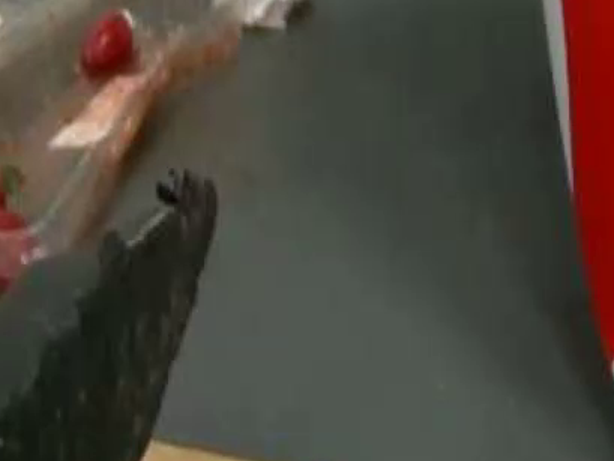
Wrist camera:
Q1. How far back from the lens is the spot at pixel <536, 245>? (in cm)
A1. around 30.6 centimetres

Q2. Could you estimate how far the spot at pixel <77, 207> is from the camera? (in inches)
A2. around 12.3 inches

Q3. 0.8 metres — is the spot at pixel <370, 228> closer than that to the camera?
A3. yes

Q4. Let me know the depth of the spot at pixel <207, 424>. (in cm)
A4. around 26.1 centimetres

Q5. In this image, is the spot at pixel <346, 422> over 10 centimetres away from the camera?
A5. yes

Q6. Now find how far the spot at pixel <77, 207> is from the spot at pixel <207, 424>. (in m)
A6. around 0.094 metres

